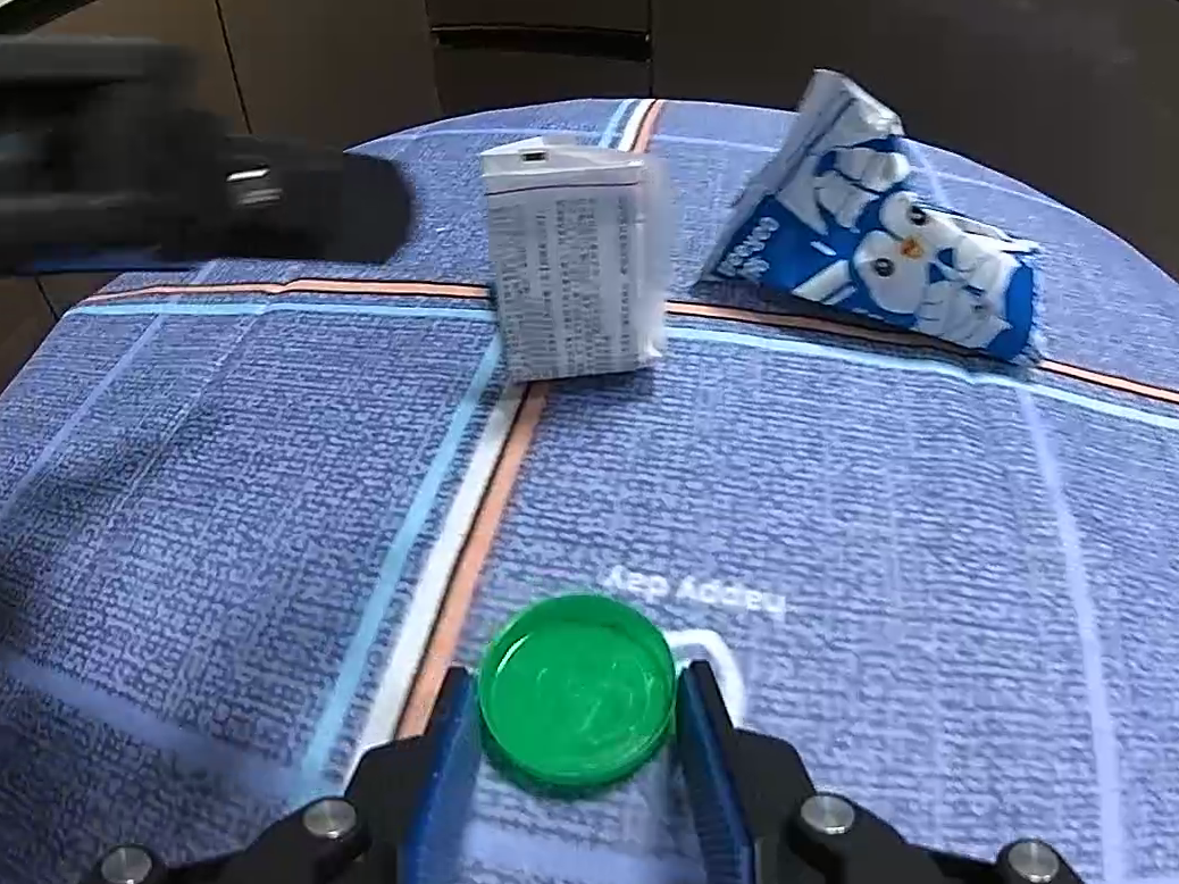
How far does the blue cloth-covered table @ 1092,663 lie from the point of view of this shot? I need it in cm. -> Roughly 12.7 cm.
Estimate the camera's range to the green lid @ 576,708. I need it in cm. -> Roughly 12.7 cm.
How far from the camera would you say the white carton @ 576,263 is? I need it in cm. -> Roughly 15.9 cm.
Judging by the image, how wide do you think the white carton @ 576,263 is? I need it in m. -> Roughly 0.045 m.
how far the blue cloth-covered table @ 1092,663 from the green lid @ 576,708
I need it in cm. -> Roughly 11.9 cm.
